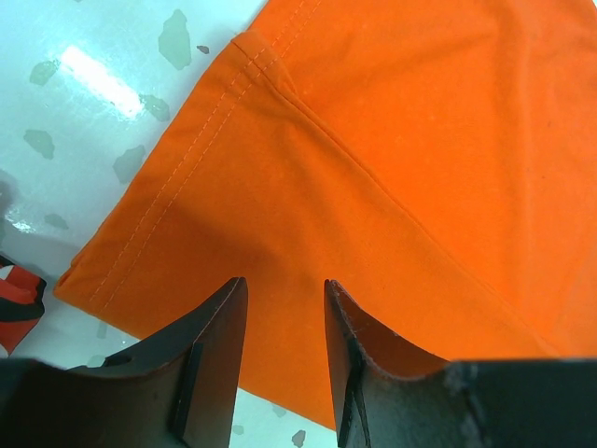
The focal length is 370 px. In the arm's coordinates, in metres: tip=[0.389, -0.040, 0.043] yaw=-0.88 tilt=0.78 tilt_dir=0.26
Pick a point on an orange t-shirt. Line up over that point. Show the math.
Orange t-shirt: pixel (396, 149)
Where the gripper would land: (262, 268)
Offset right in the picture: about 0.076 m
Offset up in the picture: about 0.059 m
Picture right, in the arm's axes = (cos(yaw), sin(yaw)) = (cos(-0.88), sin(-0.88)) = (0.637, -0.771)
Picture up, in the arm's axes = (-sin(yaw), cos(yaw)) = (0.771, 0.637)
Move = offset right * picture right + offset up * picture up = 0.076 * (0.637, -0.771) + 0.059 * (0.771, 0.637) = (0.094, -0.021) m
Goal = tip + move = (0.389, -0.040) + (0.094, -0.021) = (0.483, -0.061) m
Distance to move = sqrt(0.094^2 + (-0.021)^2) = 0.096 m
Lined up before moving (within 0.02 m)? 0.096 >= 0.02, so no
